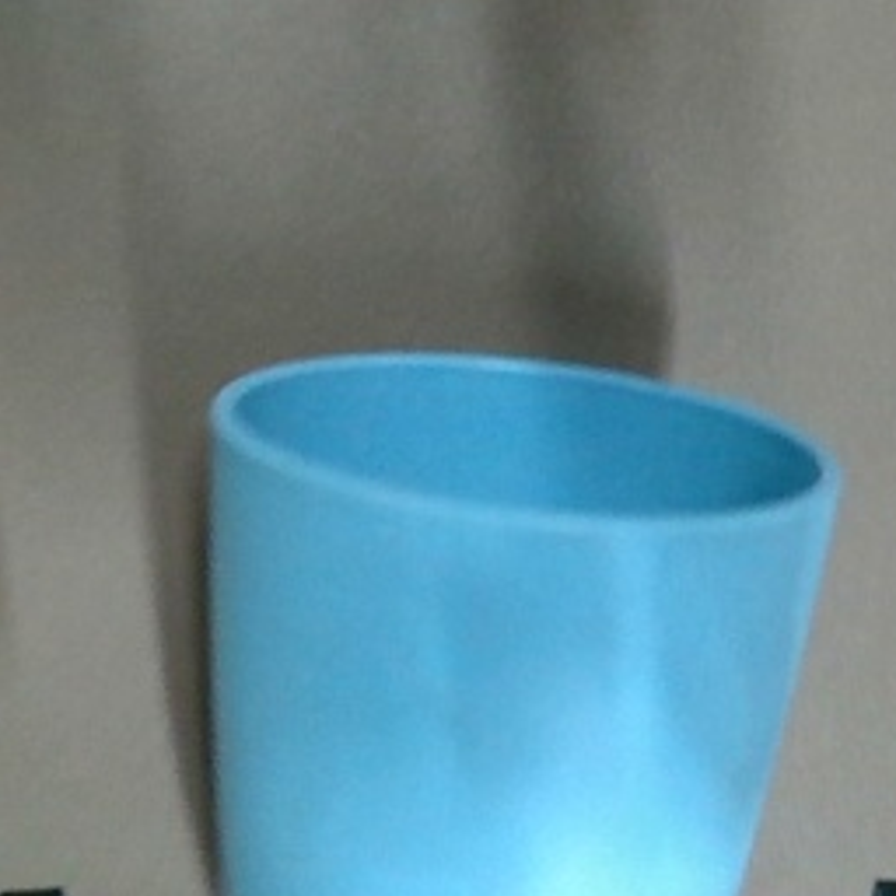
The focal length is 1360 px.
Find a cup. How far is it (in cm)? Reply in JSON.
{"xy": [512, 586], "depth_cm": 14.7}
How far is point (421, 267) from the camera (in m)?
0.210
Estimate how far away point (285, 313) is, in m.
0.207
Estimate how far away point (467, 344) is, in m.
0.215
